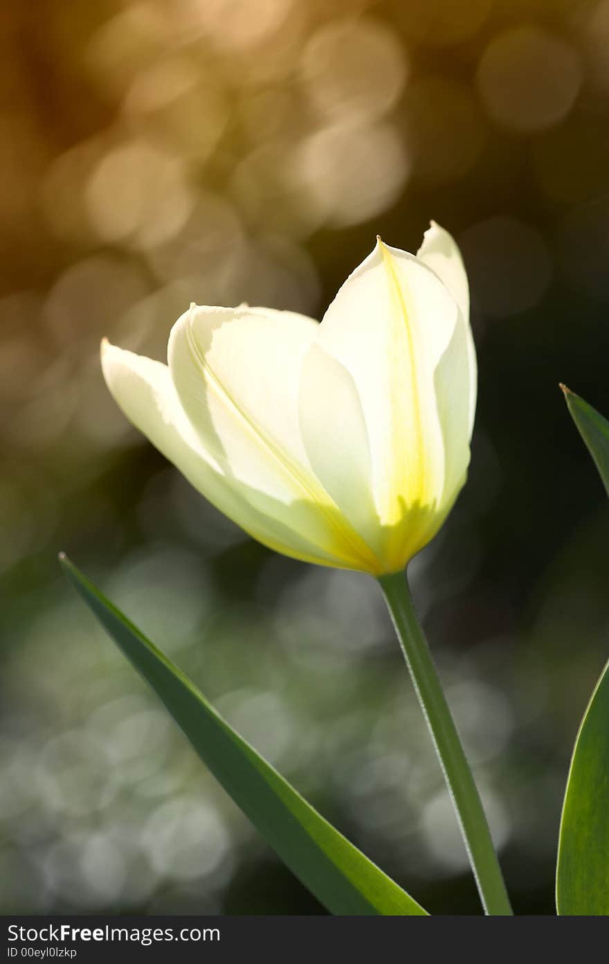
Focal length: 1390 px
Range to the green leaf at (257, 781)?
(1) 5.8 cm (2) 11.7 cm (3) 23.3 cm
3
From where this photo was taken, how far away is the outer white petal at (395, 375)?
(1) 25.2 cm (2) 40.6 cm
1
Edge to edge, how wide is the tulip bud shape?
(1) 15.4 cm (2) 6.0 cm (3) 9.6 cm
2
Not the length, the width: how wide is the green stem at (448, 746)?
0.4 cm
If you stretched a string from the outer white petal at (395, 375) straight to the tulip bud shape at (324, 408), how long would it be?
1.4 cm
I'd like the distance from the camera to the tulip bud shape.
(1) 15.6 cm (2) 25.1 cm
2
